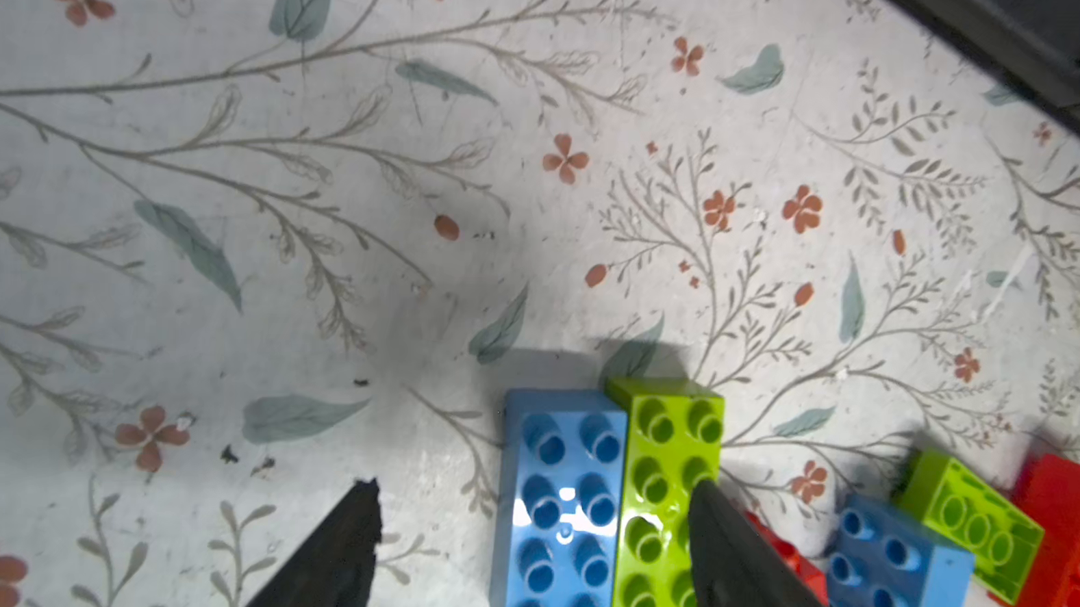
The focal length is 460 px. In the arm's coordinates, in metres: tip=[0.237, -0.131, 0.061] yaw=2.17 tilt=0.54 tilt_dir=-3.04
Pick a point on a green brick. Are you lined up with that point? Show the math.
Green brick: pixel (674, 412)
Going straight down, the gripper lands at: (487, 422)
Offset right in the picture ≈ 0.052 m
Offset up in the picture ≈ 0.004 m
Picture right, in the arm's axes = (cos(yaw), sin(yaw)) = (cos(2.17), sin(2.17)) = (-0.564, 0.826)
Picture up, in the arm's axes = (-sin(yaw), cos(yaw)) = (-0.826, -0.564)
Move = offset right · picture right + offset up · picture up = 0.052 · (-0.564, 0.826) + 0.004 · (-0.826, -0.564) = (-0.033, 0.041) m
Target = tip + move = (0.237, -0.131) + (-0.033, 0.041) = (0.204, -0.090) m
Distance to move = √((-0.033)² + 0.041²) = 0.053 m
Lined up (within 0.02 m)? 0.053 ≥ 0.02, so no
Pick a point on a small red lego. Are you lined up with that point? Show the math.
Small red lego: pixel (1076, 501)
Going straight down, the gripper lands at: (487, 422)
Offset right in the picture ≈ 0.233 m
Offset up in the picture ≈ -0.047 m
Picture right, in the arm's axes = (cos(yaw), sin(yaw)) = (cos(2.17), sin(2.17)) = (-0.564, 0.826)
Picture up, in the arm's axes = (-sin(yaw), cos(yaw)) = (-0.826, -0.564)
Move = offset right · picture right + offset up · picture up = 0.233 · (-0.564, 0.826) + (-0.047) · (-0.826, -0.564) = (-0.093, 0.219) m
Target = tip + move = (0.237, -0.131) + (-0.093, 0.219) = (0.144, 0.088) m
Distance to move = √((-0.093)² + 0.219²) = 0.238 m
Lined up (within 0.02 m)? 0.238 ≥ 0.02, so no
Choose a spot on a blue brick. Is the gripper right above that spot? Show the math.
Blue brick: pixel (898, 573)
Going straight down, the gripper lands at: (487, 422)
Offset right in the picture ≈ 0.134 m
Offset up in the picture ≈ -0.053 m
Picture right, in the arm's axes = (cos(yaw), sin(yaw)) = (cos(2.17), sin(2.17)) = (-0.564, 0.826)
Picture up, in the arm's axes = (-sin(yaw), cos(yaw)) = (-0.826, -0.564)
Move = offset right · picture right + offset up · picture up = 0.134 · (-0.564, 0.826) + (-0.053) · (-0.826, -0.564) = (-0.032, 0.141) m
Target = tip + move = (0.237, -0.131) + (-0.032, 0.141) = (0.205, 0.010) m
Distance to move = √((-0.032)² + 0.141²) = 0.145 m
Lined up (within 0.02 m)? 0.145 ≥ 0.02, so no
